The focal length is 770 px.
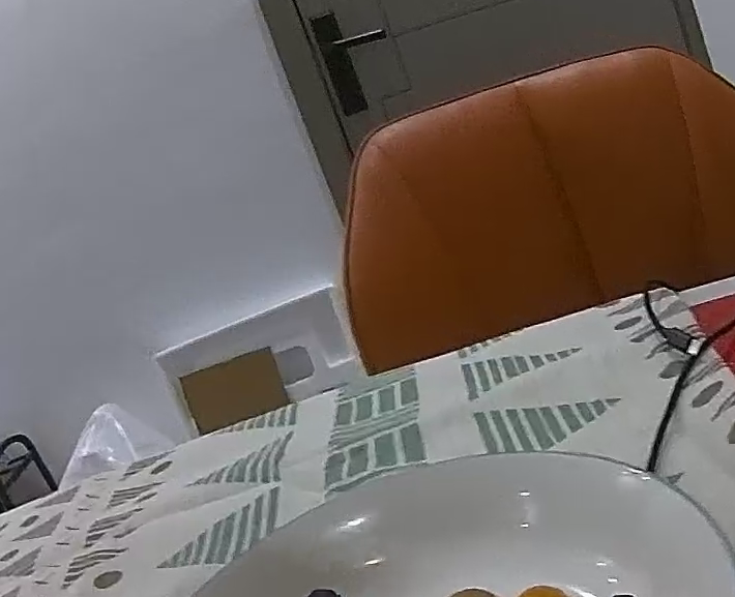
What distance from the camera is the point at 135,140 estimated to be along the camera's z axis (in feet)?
5.670

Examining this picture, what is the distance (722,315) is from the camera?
0.435 metres

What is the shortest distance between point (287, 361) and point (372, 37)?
30.08 inches

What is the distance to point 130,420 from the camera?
1.785m

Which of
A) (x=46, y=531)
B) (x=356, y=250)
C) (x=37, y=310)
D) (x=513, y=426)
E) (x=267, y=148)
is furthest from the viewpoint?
(x=37, y=310)

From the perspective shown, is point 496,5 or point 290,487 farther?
point 496,5

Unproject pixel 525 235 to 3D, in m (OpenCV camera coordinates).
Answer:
(0.155, -0.065, 0.758)

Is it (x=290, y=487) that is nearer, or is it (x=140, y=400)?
(x=290, y=487)

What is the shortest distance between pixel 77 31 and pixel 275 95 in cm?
51.8

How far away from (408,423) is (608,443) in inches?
5.19

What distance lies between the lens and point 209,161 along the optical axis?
173.2cm

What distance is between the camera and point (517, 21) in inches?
62.82

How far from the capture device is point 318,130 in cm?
169.7

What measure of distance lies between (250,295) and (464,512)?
5.103 feet

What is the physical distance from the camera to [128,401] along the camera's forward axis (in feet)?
6.234

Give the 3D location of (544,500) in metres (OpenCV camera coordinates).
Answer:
(0.064, 0.073, 0.269)

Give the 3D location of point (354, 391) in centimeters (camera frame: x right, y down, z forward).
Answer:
(-0.9, 6.3, 52.8)

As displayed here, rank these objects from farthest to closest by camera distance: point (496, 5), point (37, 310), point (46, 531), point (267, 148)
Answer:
point (37, 310)
point (267, 148)
point (496, 5)
point (46, 531)

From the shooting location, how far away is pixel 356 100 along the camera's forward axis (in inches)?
65.79

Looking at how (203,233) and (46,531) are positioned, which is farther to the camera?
(203,233)

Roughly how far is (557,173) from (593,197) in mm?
44

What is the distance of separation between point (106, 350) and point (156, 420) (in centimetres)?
22.1

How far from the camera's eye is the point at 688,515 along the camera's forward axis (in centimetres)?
21.6
